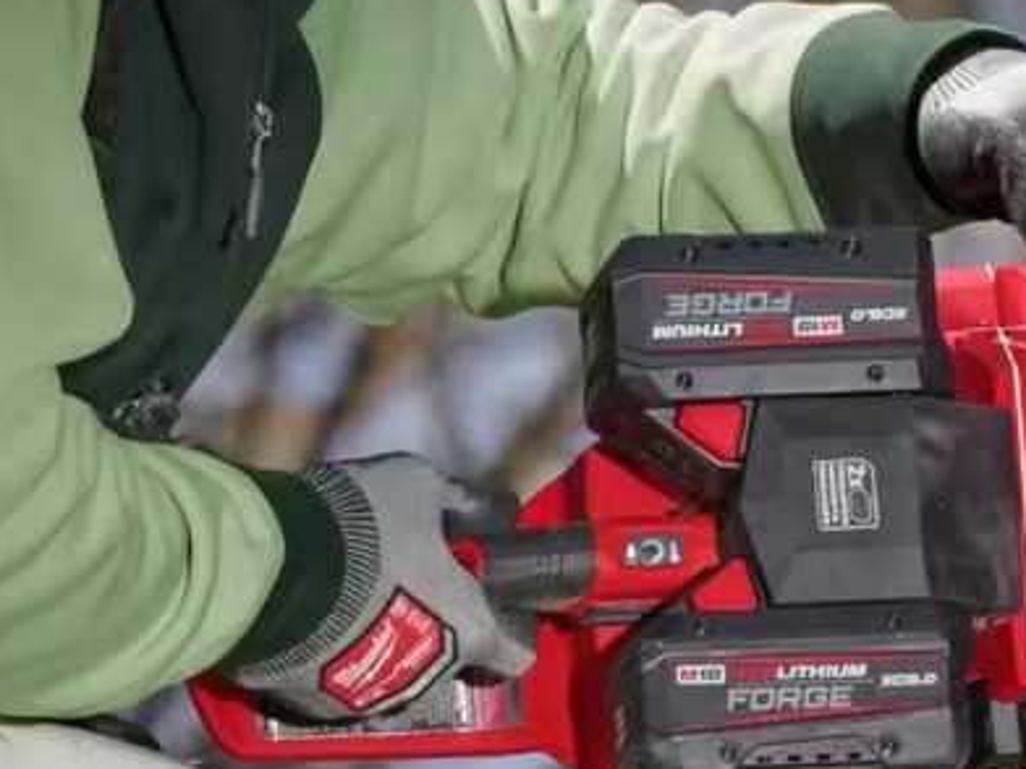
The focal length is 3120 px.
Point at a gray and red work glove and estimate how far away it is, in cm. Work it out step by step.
Position in the image: (391, 600)
Endpoints: (352, 717), (433, 466)
Apparent size = √((433 - 352)² + (717 - 466)²) = 264 px
True size ≈ 9.9 cm
Depth = focal length × true size / apparent size = 3120 × 9.9 / 264 = 117.0 cm
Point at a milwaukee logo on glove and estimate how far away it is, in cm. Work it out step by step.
Position in the image: (391, 655)
Endpoints: (333, 697), (441, 621)
Apparent size = √((441 - 333)² + (697 - 621)²) = 132 px
True size ≈ 4.9 cm
Depth = focal length × true size / apparent size = 3120 × 4.9 / 132 = 115.8 cm
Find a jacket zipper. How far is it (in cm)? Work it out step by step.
Position in the image: (257, 163)
Endpoints: (247, 239), (263, 100)
Apparent size = √((263 - 247)² + (239 - 100)²) = 140 px
True size ≈ 5.3 cm
Depth = focal length × true size / apparent size = 3120 × 5.3 / 140 = 118.1 cm
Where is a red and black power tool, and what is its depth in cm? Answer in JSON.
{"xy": [935, 534], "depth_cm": 117.2}
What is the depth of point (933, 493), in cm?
117.0
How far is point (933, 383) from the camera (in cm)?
118.8
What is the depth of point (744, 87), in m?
1.33
